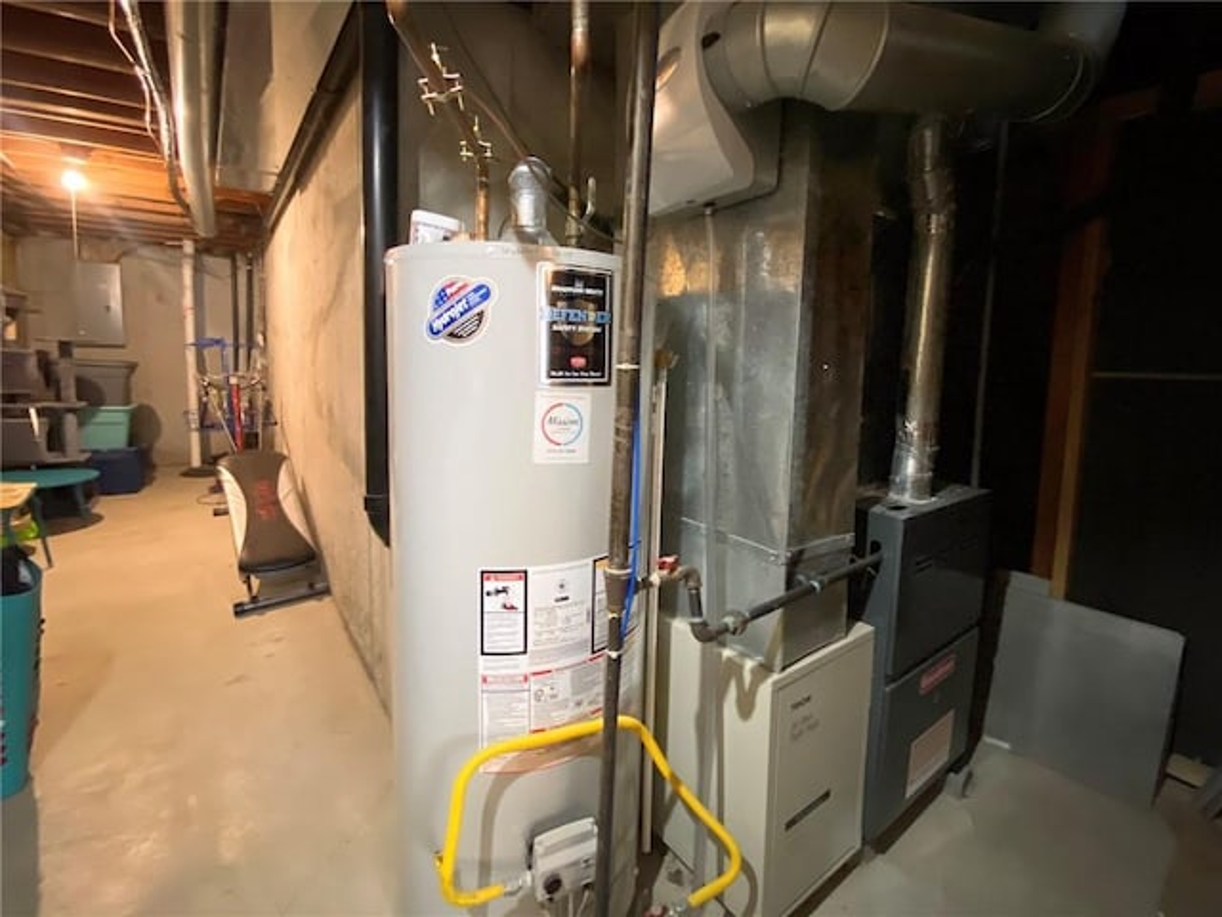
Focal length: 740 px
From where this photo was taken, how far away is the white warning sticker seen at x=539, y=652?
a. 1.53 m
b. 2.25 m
a.

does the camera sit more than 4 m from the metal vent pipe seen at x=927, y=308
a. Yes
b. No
b.

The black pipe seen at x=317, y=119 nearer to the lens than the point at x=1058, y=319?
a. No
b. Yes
a.

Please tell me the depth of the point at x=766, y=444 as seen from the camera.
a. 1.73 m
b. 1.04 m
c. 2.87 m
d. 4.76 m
a.

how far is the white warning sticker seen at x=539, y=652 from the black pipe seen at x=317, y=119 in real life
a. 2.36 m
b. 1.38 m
a.

